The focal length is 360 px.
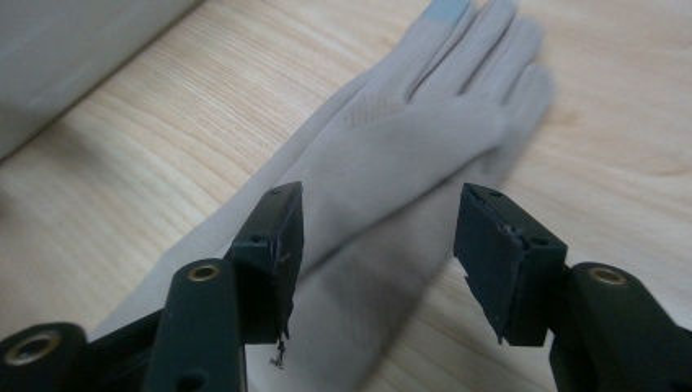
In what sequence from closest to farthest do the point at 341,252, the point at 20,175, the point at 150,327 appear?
1. the point at 150,327
2. the point at 341,252
3. the point at 20,175

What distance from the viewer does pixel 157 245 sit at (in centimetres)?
15.1

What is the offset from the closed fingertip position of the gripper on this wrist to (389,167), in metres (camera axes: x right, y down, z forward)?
(0.005, -0.016, 0.001)

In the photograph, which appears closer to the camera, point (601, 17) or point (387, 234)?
point (387, 234)

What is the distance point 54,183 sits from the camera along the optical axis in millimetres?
174

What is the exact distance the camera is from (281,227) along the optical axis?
78mm

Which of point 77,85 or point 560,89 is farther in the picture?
point 77,85

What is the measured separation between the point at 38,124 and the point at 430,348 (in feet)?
0.72

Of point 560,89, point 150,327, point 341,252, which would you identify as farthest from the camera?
point 560,89

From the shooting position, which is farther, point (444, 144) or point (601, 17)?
point (601, 17)

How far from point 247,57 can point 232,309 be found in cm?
17.0

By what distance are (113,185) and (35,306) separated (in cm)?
5.8

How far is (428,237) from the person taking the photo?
4.28 inches

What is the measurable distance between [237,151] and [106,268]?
74 millimetres

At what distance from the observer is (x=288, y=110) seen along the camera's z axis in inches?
6.83

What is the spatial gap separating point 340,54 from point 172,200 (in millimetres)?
110

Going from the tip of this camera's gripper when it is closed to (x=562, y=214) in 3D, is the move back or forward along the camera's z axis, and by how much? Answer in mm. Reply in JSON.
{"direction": "forward", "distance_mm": 20}

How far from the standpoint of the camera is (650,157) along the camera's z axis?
0.449 ft

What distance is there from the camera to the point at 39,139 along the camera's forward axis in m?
0.19

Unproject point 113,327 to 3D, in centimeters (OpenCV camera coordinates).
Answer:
(-7.9, 4.5, 11.9)

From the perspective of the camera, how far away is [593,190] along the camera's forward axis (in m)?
0.14

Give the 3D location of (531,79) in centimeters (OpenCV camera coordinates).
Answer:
(8.3, -5.2, 15.7)

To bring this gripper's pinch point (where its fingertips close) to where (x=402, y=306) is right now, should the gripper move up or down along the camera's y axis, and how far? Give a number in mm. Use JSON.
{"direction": "down", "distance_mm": 30}

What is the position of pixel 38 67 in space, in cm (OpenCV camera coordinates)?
(-15.0, -6.2, 17.2)

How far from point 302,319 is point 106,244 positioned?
10.6cm

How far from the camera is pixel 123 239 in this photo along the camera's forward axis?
0.507 ft

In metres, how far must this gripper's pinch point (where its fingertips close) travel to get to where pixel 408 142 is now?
0.03
